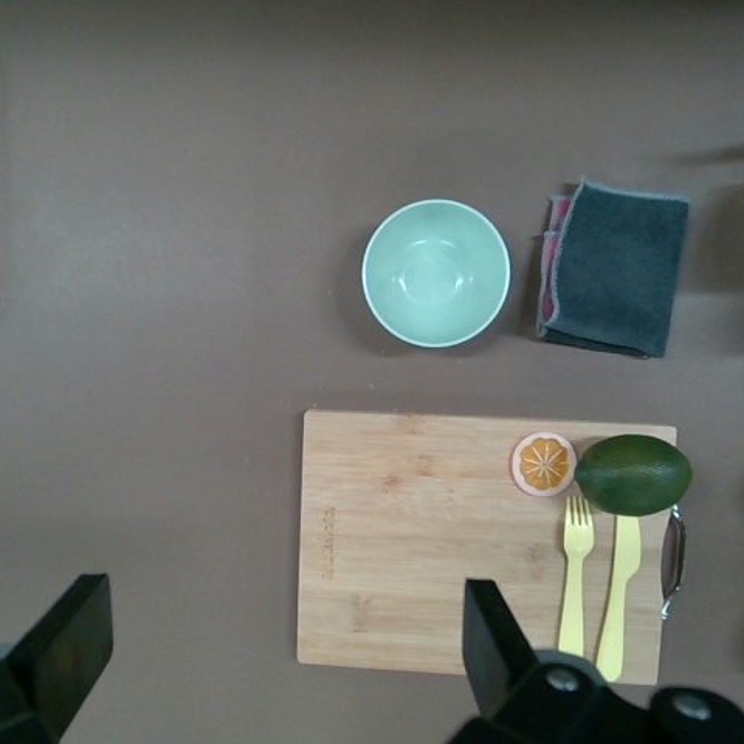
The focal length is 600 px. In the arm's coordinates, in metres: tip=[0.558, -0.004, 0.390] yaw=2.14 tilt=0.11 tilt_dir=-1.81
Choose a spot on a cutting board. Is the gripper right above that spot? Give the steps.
Cutting board: pixel (413, 504)
Where the gripper would land: (349, 426)
Gap right in the picture ~ 0.056 m
Gap up in the picture ~ -0.072 m
Picture right, in the arm's axes = (cos(yaw), sin(yaw)) = (cos(2.14), sin(2.14)) = (-0.539, 0.842)
Picture up, in the arm's axes = (-sin(yaw), cos(yaw)) = (-0.842, -0.539)
Move = gap right * picture right + gap up * picture up = 0.056 * (-0.539, 0.842) + (-0.072) * (-0.842, -0.539) = (0.030, 0.086) m
Target = tip + move = (0.558, -0.004) + (0.030, 0.086) = (0.588, 0.082) m
Distance to move = sqrt(0.030**2 + 0.086**2) = 0.091 m
Lined up (within 0.02 m)? 0.091 >= 0.02, so no
